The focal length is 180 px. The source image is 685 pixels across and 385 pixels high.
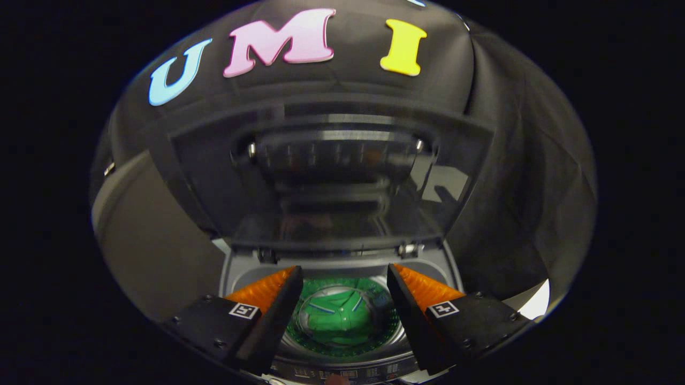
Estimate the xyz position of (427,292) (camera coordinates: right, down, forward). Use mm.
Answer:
(57, 74, 96)

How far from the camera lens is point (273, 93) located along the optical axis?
0.43m

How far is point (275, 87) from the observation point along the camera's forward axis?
412mm

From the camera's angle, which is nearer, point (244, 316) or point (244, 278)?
point (244, 316)

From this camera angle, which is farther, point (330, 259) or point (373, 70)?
point (373, 70)

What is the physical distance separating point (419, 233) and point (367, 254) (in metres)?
0.10

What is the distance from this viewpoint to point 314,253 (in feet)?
0.87

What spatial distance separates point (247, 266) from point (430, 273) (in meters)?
0.32

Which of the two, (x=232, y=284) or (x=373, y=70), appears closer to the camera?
(x=232, y=284)

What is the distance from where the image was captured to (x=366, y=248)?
27.3 cm

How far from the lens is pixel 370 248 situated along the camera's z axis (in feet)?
0.90

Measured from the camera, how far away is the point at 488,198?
0.54 meters

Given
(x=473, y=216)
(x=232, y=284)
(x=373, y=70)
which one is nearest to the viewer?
(x=232, y=284)

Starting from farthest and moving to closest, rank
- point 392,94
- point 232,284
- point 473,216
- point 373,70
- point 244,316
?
point 473,216
point 392,94
point 373,70
point 232,284
point 244,316

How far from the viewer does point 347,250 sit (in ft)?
0.89

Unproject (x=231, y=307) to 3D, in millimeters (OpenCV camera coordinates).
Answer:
(-63, 68, 62)

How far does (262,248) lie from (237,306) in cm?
20.3

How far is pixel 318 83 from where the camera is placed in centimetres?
43.2

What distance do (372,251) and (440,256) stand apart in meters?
0.13

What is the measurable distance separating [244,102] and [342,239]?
56.8cm

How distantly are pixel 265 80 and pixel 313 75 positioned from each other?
0.16 metres

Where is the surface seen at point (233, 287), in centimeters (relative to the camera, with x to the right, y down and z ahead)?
(-17.6, 15.7, 19.8)

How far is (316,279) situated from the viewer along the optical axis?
0.27 m
